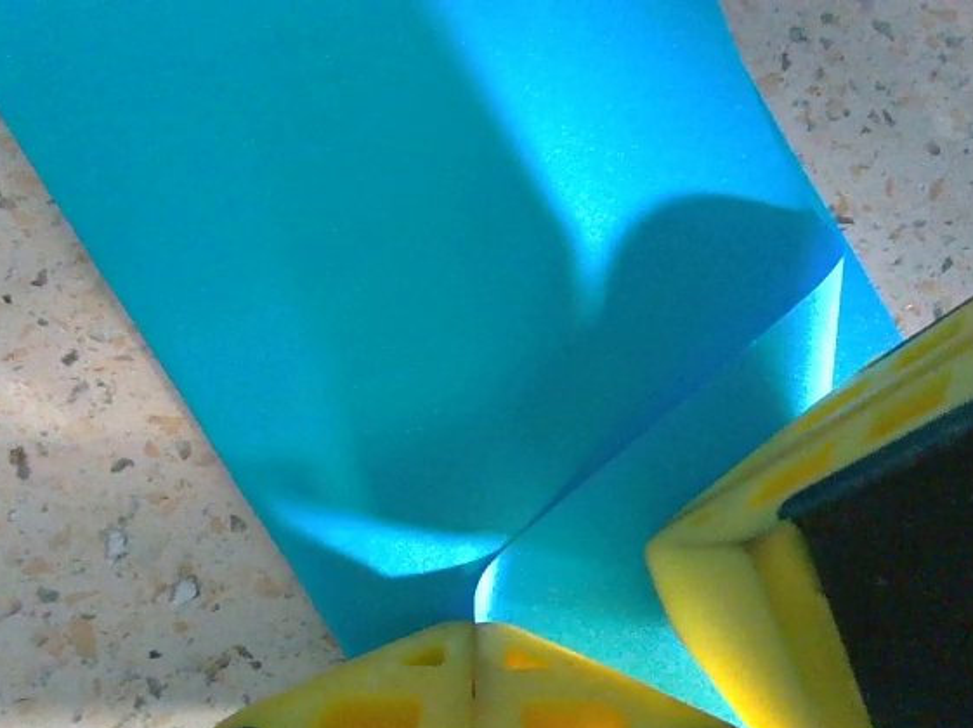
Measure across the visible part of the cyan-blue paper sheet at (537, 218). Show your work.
Actual size ≈ 9.6 cm
Edge pixels: (207, 431), (750, 83)
Apparent size = √((750 − 207)² + (431 − 83)²) = 645 px
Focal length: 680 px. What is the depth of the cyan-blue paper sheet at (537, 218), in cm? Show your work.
Depth = focal length × actual size / apparent size = 680 × 9.6 / 645 = 10.1 cm
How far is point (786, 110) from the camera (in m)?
0.105
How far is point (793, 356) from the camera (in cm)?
10.2
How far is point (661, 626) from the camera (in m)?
0.097
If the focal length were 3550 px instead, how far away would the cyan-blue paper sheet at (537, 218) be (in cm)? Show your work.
Depth = focal length × actual size / apparent size = 3550 × 9.6 / 645 = 52.8 cm
